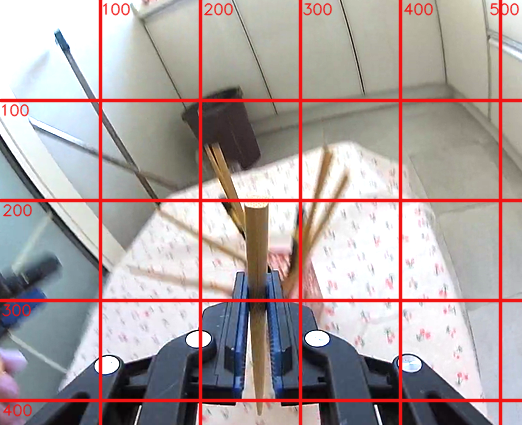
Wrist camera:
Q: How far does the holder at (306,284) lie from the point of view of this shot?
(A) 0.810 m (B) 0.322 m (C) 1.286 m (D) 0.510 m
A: B
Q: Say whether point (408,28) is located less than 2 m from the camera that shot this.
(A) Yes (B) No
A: A
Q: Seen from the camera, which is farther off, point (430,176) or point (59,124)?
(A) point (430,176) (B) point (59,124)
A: A
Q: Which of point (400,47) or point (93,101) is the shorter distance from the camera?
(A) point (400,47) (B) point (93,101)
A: B
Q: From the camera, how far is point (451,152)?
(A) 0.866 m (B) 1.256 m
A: A
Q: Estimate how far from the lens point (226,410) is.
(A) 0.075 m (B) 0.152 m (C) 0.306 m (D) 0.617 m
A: C
